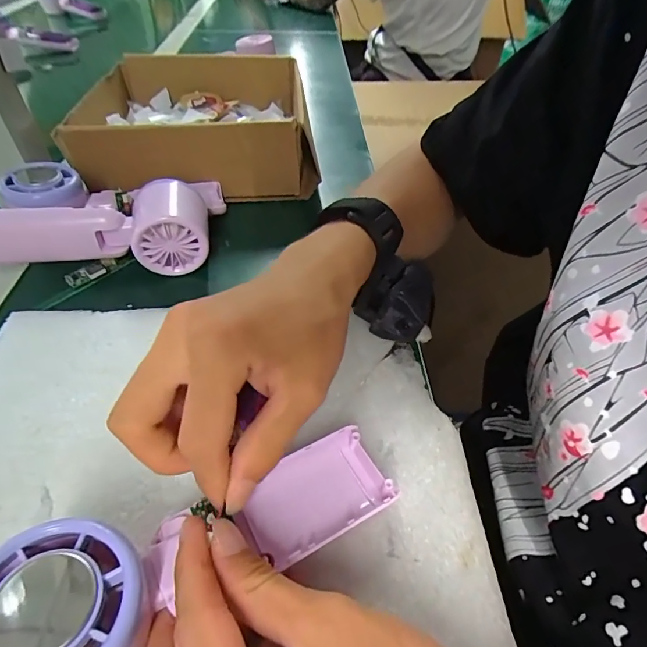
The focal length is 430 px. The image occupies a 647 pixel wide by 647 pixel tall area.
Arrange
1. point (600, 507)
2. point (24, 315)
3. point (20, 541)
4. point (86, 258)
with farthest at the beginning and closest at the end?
point (86, 258) > point (24, 315) > point (600, 507) > point (20, 541)

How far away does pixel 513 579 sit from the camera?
244 mm

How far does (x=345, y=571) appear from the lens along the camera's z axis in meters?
0.189

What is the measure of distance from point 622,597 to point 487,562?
2.47 inches

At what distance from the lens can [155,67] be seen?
0.482 m

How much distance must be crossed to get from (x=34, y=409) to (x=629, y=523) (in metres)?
0.307

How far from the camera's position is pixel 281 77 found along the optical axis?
1.771 ft

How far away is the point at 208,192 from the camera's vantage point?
15.54 inches

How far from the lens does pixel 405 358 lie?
0.277 metres

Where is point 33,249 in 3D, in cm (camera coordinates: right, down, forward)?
(-21.0, -5.3, 31.0)

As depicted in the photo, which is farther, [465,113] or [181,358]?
[465,113]

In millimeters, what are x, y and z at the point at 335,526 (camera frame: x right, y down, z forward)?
(6, 94, 198)

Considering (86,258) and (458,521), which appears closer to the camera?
(458,521)

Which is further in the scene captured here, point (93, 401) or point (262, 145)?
point (262, 145)

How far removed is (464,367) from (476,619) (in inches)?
29.32

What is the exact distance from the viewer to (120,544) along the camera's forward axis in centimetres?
15.2

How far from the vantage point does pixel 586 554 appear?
0.208 meters

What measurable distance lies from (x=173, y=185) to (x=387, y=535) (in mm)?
279

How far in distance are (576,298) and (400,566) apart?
151mm

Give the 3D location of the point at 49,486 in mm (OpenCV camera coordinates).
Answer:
(-137, 82, 214)

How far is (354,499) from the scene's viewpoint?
206 millimetres

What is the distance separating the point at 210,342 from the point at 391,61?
4.139 ft

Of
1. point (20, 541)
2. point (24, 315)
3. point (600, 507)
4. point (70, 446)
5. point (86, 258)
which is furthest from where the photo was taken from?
point (86, 258)
